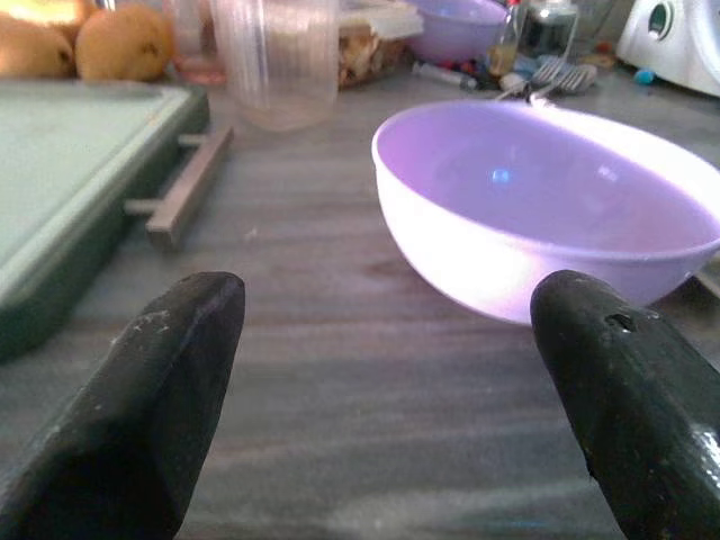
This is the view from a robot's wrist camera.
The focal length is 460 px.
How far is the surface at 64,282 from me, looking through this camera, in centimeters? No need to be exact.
18 centimeters.

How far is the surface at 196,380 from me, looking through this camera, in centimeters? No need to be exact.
7 centimeters.

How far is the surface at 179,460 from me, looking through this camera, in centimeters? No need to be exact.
7 centimeters.

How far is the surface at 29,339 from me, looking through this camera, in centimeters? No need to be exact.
17 centimeters.

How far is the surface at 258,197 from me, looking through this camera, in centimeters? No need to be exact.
27 centimeters.

